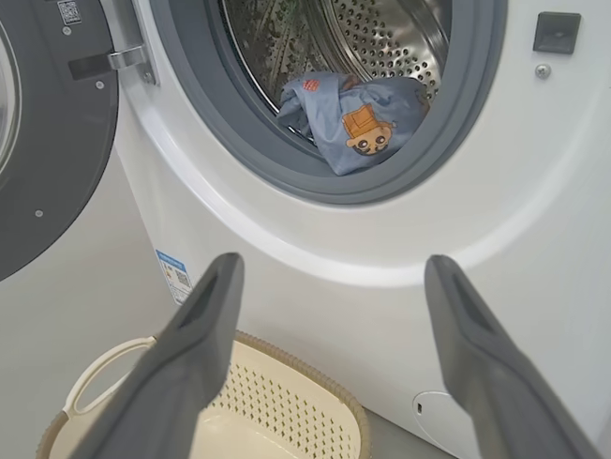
Answer this for the image: pixel (128, 234) closer to the camera than pixel (355, 456)?
[A] Yes
[B] No
[B] No
Figure out whether the washing machine near (566, 211) or the cream basket near (303, 428) is nearer the camera.
[A] the washing machine
[B] the cream basket
[A] the washing machine
Quick one: depth of pixel (484, 142)?
[A] 18.7 cm
[B] 29.2 cm
[B] 29.2 cm
Which is farther out, pixel (225, 200) or pixel (124, 325)?
[A] pixel (225, 200)
[B] pixel (124, 325)
[B] pixel (124, 325)
Which would the camera see as farther away: pixel (303, 288) or pixel (115, 281)?
[A] pixel (115, 281)
[B] pixel (303, 288)
[A] pixel (115, 281)
Q: distance between the cream basket near (303, 428) and the washing machine near (566, 211)?
[A] 5.7 cm
[B] 35.0 cm
[C] 10.5 cm
[D] 19.1 cm
[B] 35.0 cm
Kindly provide the distance between pixel (484, 142) and pixel (225, 200).
[A] 29.5 cm
[B] 45.8 cm
[A] 29.5 cm
